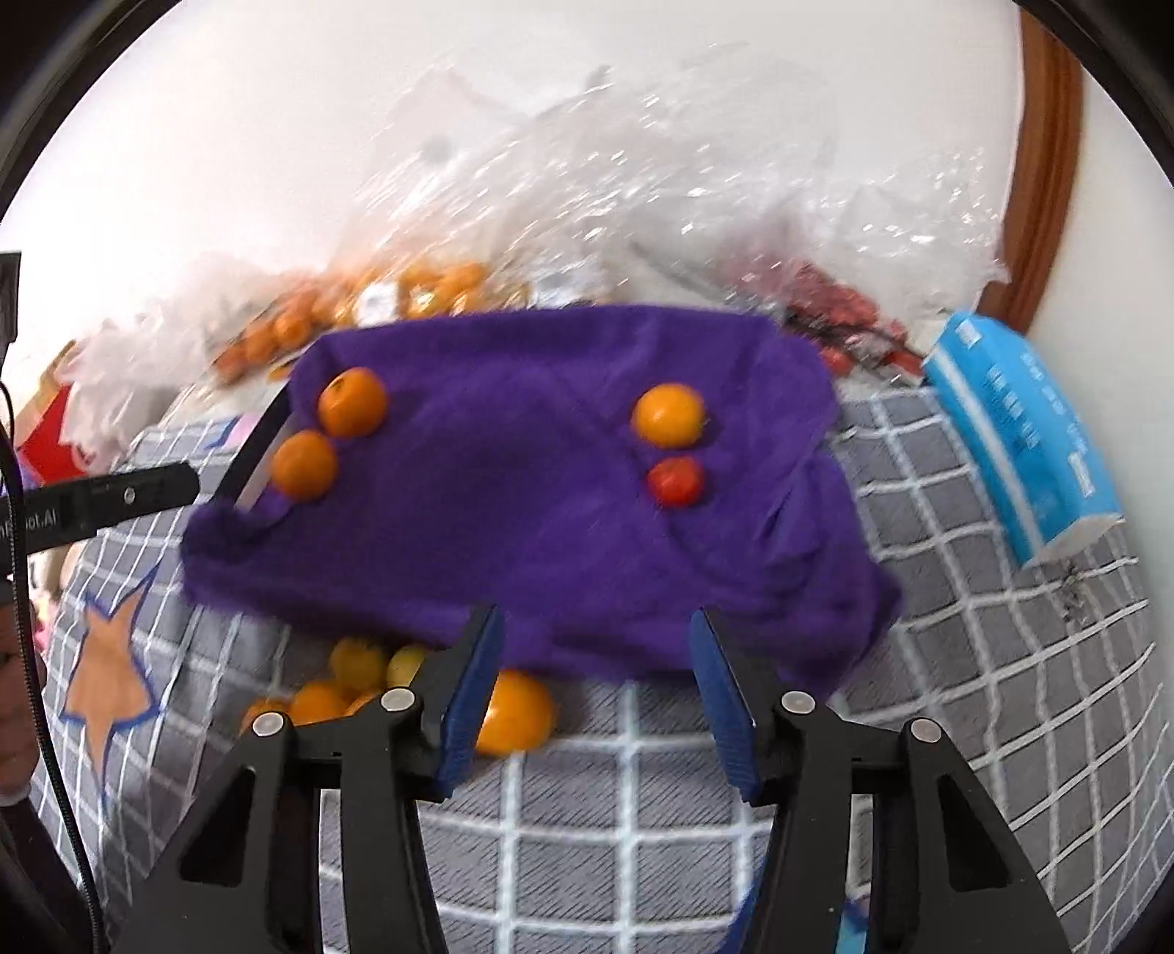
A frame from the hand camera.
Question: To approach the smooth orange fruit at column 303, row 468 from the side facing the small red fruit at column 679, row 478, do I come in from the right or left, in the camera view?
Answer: right

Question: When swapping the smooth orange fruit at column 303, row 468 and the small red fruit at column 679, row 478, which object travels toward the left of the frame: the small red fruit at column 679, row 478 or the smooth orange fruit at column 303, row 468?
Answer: the small red fruit

